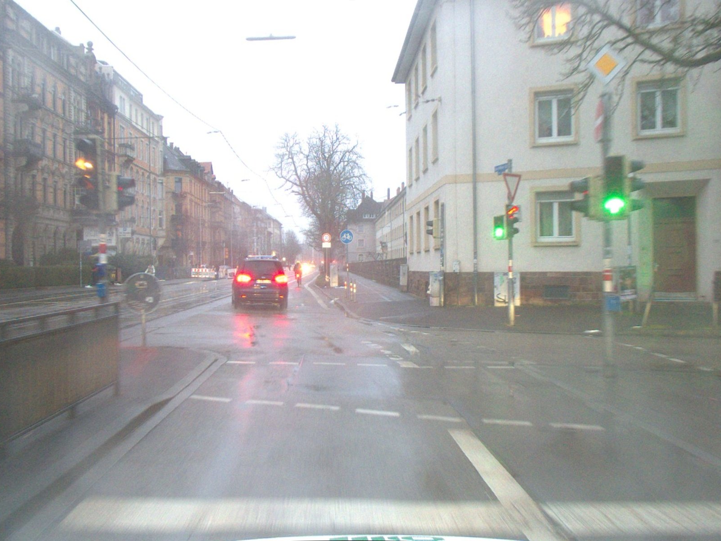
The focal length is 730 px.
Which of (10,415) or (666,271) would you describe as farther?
(666,271)

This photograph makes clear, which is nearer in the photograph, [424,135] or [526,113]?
[526,113]

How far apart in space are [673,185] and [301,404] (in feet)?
56.5

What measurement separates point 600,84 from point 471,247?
13.5 metres

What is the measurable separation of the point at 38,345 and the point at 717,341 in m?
12.8

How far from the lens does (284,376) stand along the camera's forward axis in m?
10.2

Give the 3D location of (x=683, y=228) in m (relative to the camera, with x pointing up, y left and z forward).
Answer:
(1.22, -9.77, 22.13)

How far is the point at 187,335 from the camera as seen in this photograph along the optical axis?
51.3 ft

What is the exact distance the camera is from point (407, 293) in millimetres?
33595

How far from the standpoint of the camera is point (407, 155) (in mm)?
35755

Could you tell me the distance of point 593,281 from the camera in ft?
73.8

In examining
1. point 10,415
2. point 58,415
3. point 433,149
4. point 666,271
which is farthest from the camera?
point 433,149

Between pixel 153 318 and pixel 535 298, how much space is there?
46.5ft

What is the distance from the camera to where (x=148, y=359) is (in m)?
11.4

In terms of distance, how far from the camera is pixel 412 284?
3451 cm

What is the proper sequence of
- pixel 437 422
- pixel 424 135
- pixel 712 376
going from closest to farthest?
pixel 437 422 < pixel 712 376 < pixel 424 135

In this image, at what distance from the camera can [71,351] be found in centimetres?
644

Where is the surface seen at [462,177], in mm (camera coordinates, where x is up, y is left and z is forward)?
(2890, -3327, 23820)

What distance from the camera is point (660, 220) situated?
2240cm

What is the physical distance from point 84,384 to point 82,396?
0.88ft

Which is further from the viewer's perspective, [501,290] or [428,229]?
[428,229]

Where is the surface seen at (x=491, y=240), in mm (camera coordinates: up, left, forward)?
(939, -4233, 23559)

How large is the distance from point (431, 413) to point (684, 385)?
3.74 m
